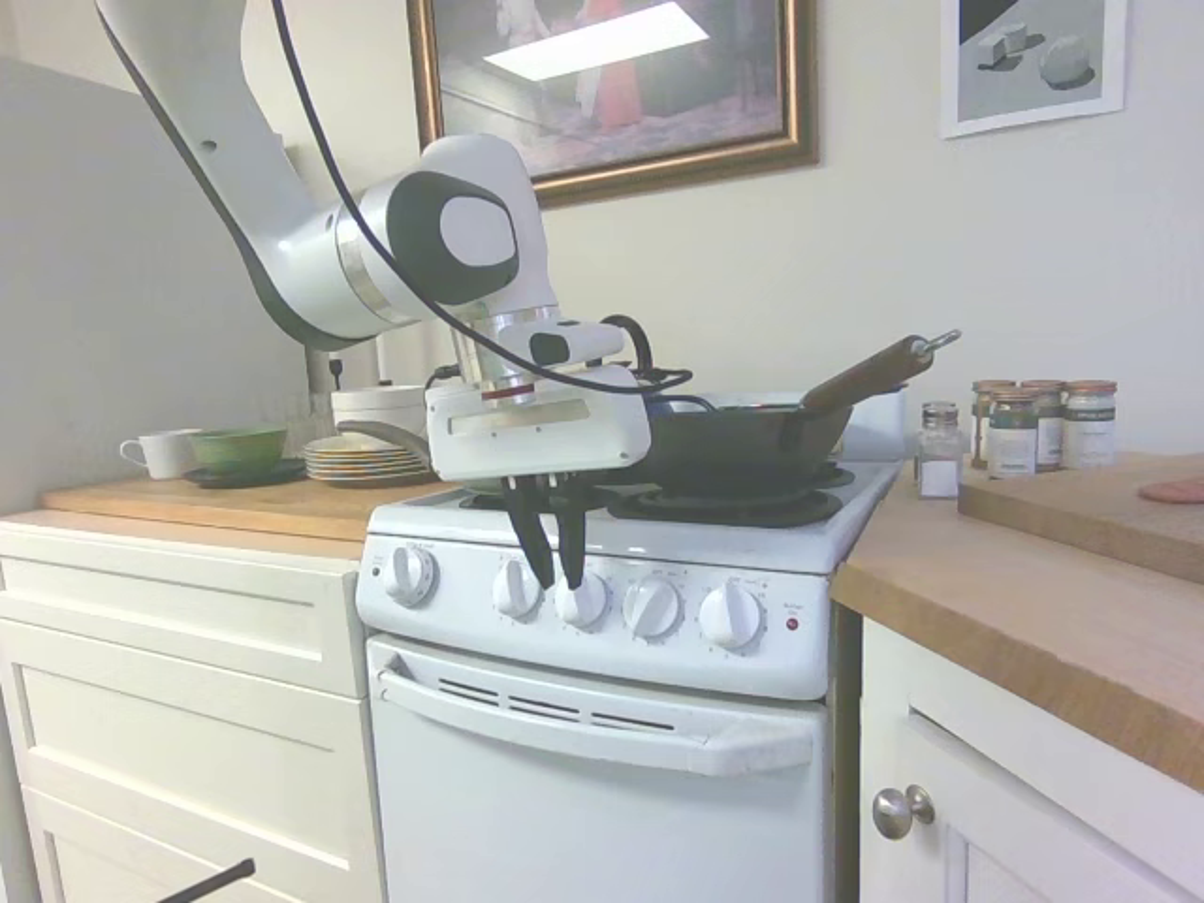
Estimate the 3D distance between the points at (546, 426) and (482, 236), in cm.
15.0
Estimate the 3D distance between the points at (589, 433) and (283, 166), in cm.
27.9
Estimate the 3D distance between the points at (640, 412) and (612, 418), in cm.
3.0
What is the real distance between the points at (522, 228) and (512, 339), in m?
0.081
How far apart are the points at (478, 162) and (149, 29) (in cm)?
19.9
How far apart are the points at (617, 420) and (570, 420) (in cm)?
4.2
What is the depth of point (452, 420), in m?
0.620
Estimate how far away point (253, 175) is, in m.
0.489
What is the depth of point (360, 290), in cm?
47.7
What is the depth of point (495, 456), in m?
0.600
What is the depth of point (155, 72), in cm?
43.1
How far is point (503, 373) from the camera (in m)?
0.549
